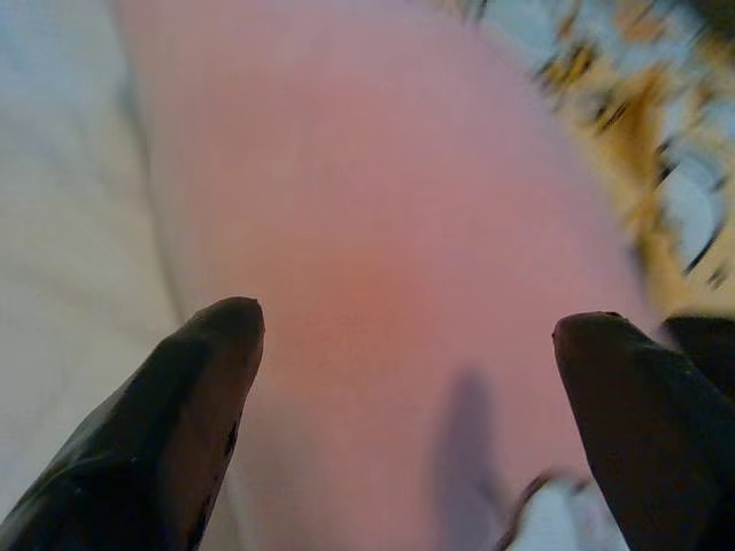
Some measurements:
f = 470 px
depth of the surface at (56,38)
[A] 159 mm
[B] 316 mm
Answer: B
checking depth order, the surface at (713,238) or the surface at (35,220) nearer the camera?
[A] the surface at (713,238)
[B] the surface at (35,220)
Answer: B
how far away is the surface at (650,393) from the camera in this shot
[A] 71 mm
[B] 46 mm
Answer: A
